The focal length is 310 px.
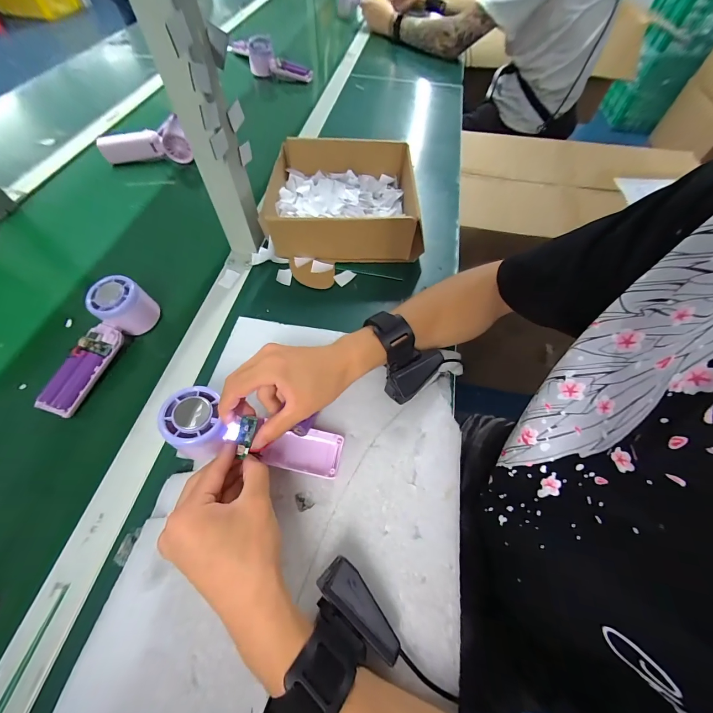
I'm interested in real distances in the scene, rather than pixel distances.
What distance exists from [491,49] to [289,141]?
84.7 cm

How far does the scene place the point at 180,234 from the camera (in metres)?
0.682

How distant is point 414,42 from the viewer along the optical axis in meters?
0.913

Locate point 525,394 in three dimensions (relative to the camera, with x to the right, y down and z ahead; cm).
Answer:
(60.8, 13.8, 112.7)

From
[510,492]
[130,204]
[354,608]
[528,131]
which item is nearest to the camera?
[354,608]

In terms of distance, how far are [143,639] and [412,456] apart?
260 millimetres

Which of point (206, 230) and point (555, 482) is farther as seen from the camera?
point (206, 230)

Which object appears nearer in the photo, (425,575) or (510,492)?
(425,575)

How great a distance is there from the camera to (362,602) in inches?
9.03

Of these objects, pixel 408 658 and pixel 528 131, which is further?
pixel 528 131

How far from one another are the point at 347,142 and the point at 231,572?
580mm

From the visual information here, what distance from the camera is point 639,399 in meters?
0.216

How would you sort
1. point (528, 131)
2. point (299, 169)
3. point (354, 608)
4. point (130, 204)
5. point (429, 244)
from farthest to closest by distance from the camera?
point (528, 131) → point (130, 204) → point (299, 169) → point (429, 244) → point (354, 608)

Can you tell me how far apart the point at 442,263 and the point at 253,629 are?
451mm

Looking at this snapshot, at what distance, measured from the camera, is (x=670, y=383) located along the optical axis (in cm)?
19.0

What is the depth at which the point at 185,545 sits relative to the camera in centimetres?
20.5

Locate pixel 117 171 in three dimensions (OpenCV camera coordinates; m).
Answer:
(-0.452, -0.350, 0.594)

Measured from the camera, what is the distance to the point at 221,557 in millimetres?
206

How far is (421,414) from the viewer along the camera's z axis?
0.339 m

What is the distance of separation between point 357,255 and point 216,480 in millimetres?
344

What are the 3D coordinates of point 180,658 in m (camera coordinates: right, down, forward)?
(-0.133, 0.228, 0.237)

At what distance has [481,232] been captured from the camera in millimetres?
616

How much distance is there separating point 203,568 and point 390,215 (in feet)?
1.615
